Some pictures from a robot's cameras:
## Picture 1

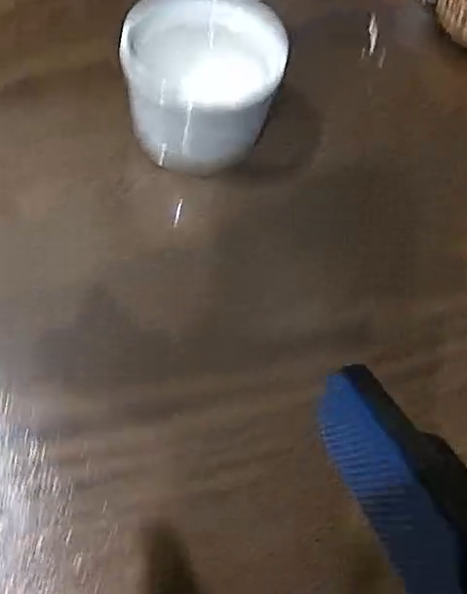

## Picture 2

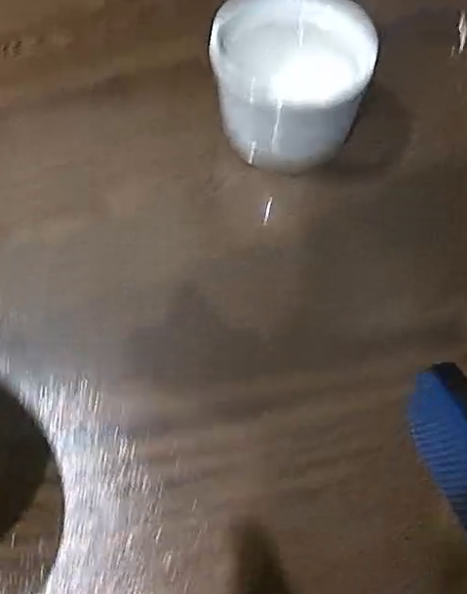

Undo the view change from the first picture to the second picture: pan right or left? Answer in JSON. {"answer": "right"}
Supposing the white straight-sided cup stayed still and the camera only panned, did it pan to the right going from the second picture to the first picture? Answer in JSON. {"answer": "yes"}
